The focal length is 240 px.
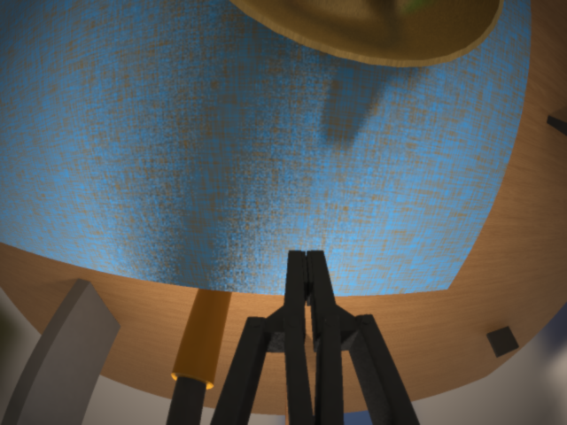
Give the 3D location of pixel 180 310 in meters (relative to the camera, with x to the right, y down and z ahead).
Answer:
(-0.631, 0.598, 1.305)

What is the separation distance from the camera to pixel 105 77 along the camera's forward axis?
0.13 metres

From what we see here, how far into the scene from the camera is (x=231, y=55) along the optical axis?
126mm

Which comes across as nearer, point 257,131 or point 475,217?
point 257,131

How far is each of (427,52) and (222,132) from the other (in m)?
0.13

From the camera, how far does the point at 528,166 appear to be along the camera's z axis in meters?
0.74

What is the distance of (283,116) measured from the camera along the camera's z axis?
0.15 meters

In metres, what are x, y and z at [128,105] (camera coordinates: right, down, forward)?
(-0.113, -0.078, 0.140)

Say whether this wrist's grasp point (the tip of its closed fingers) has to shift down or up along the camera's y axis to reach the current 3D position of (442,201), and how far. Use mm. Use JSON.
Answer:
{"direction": "up", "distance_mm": 38}

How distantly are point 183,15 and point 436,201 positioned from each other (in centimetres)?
23.5

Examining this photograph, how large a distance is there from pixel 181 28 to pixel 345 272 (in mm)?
239

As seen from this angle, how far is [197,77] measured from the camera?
0.435 ft

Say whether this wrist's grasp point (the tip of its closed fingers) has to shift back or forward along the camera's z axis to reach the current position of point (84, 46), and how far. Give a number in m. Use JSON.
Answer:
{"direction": "back", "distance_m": 0.024}

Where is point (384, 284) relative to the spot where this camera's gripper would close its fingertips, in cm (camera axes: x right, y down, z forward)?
(9.4, 4.6, 9.6)

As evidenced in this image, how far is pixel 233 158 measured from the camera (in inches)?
6.42

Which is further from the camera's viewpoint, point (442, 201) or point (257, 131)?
point (442, 201)

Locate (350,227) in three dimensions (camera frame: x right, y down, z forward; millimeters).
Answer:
(54, 12, 192)

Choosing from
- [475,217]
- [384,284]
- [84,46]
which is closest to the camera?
[84,46]

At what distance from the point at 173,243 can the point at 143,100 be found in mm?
127

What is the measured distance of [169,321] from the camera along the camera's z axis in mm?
1396

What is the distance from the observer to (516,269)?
1.13 metres

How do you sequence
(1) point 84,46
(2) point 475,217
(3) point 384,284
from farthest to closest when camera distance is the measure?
(3) point 384,284, (2) point 475,217, (1) point 84,46

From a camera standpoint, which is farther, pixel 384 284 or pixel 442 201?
pixel 384 284

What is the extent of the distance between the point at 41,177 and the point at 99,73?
5.94 inches

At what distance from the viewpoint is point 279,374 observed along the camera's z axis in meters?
1.81

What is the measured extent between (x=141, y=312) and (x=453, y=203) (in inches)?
70.07

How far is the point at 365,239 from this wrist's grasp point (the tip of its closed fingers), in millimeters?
87
